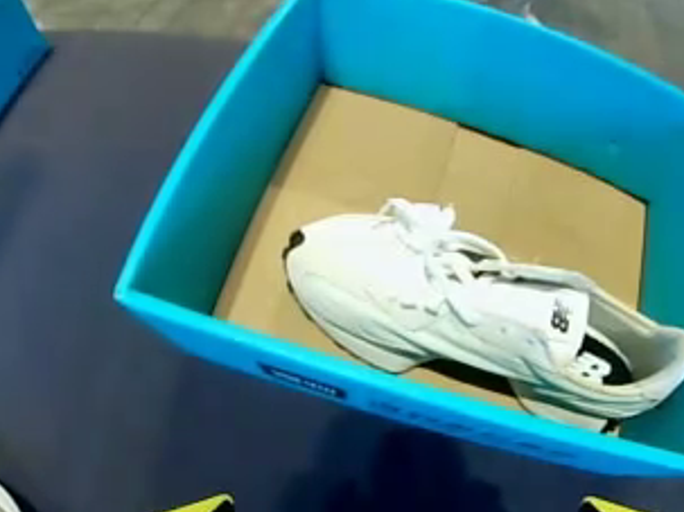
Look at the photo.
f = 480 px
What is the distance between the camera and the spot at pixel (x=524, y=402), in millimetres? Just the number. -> 328
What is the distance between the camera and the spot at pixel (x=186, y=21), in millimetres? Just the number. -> 1652
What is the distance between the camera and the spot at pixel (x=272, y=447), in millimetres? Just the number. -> 336
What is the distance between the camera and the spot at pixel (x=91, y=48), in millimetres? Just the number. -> 521
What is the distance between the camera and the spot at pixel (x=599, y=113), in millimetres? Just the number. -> 361
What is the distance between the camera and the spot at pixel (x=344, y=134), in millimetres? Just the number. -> 438
